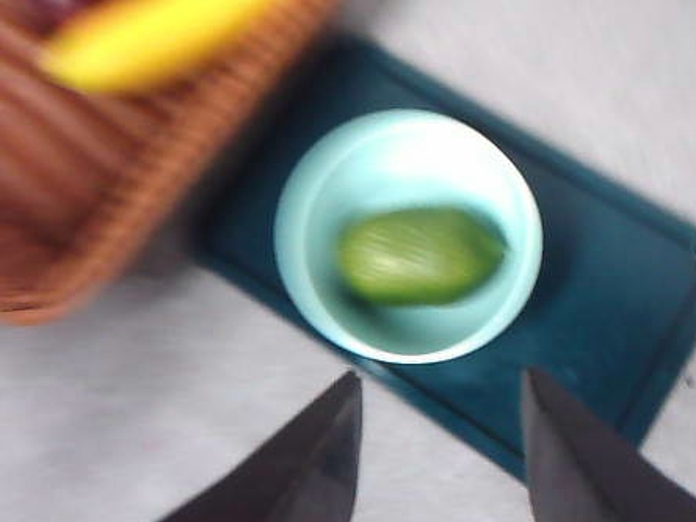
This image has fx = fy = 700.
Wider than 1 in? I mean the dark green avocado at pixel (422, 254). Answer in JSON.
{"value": true}
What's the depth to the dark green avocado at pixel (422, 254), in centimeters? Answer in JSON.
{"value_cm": 33.8}
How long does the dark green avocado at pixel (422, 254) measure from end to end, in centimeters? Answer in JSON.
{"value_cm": 8.3}
